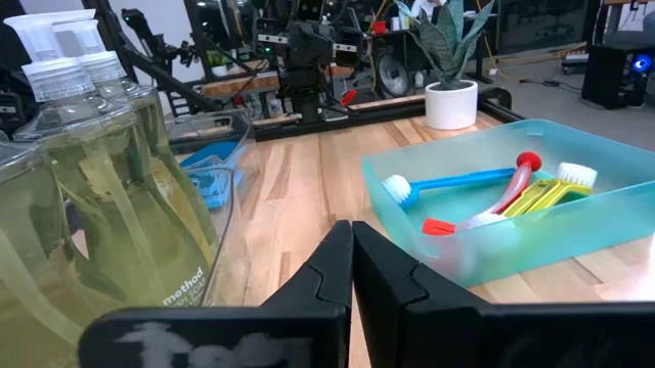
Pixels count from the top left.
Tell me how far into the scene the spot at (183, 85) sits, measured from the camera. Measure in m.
0.691 meters.
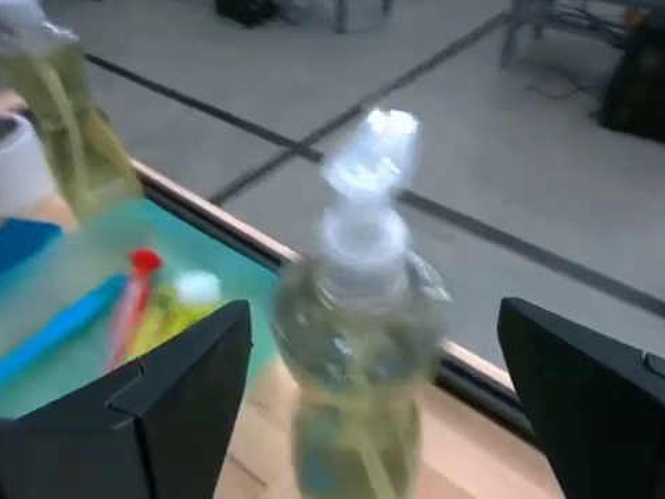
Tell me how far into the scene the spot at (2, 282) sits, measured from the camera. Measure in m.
0.409 meters.
